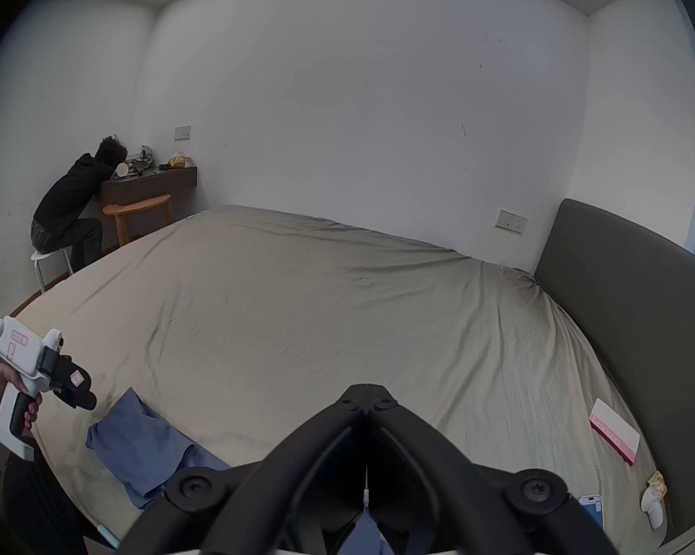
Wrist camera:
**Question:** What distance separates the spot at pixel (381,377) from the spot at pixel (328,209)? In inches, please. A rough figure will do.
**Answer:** 42

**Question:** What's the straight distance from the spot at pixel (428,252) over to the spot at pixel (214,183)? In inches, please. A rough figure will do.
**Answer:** 56

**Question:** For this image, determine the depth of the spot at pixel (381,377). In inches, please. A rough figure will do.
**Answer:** 19

